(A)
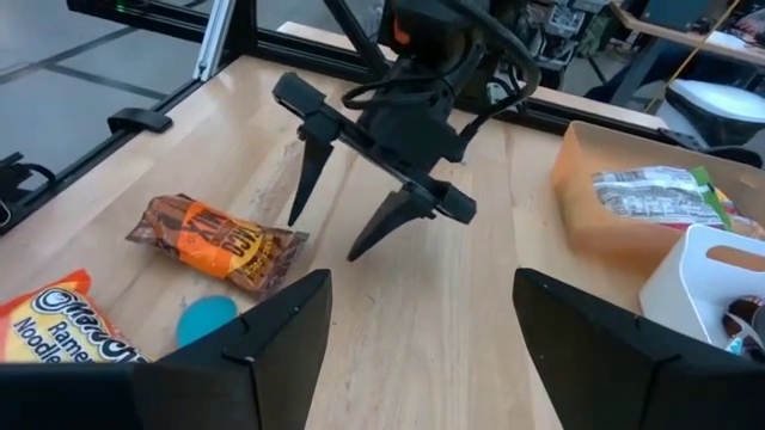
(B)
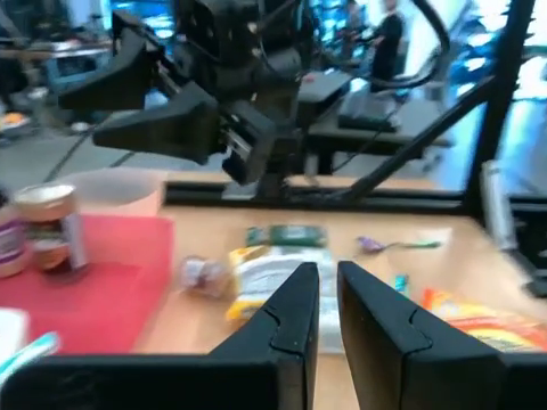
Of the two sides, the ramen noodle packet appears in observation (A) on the left.
